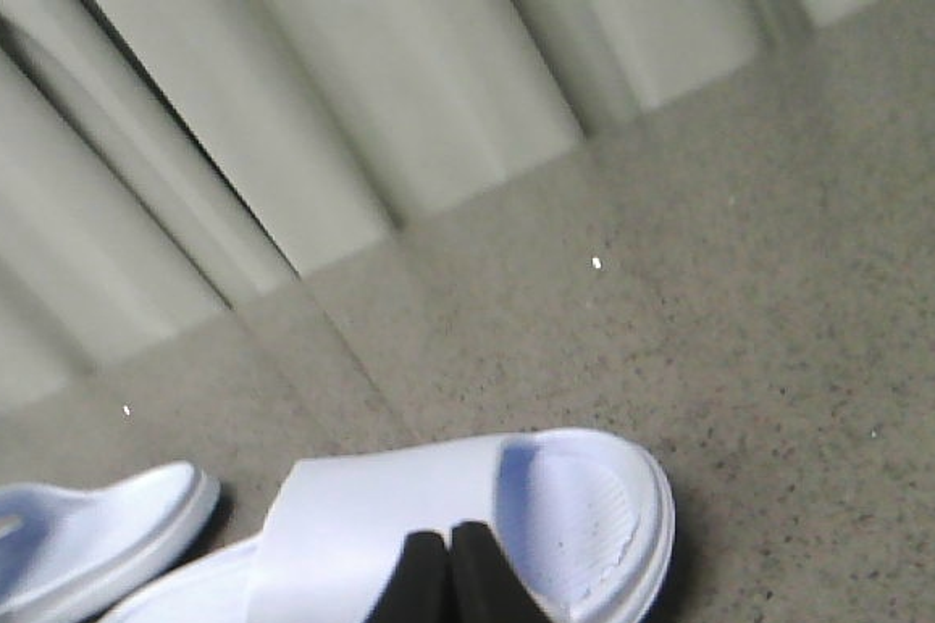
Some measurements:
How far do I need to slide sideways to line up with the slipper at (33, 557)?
21.1 centimeters to the left

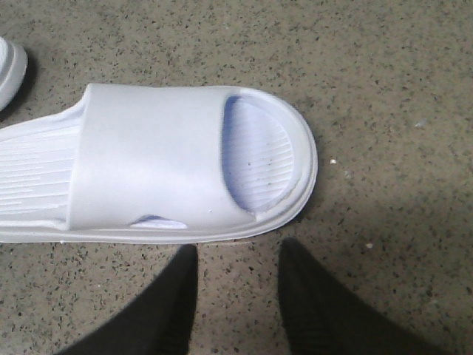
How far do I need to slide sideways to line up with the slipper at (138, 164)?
5.1 centimeters to the left

